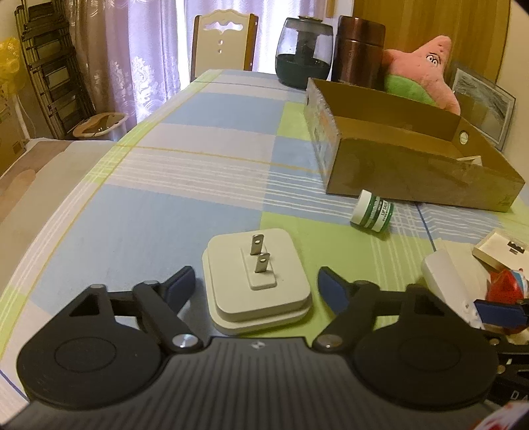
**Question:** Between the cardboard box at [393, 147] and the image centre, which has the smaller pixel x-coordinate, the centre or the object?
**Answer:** the centre

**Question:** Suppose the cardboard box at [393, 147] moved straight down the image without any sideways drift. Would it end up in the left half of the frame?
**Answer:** no

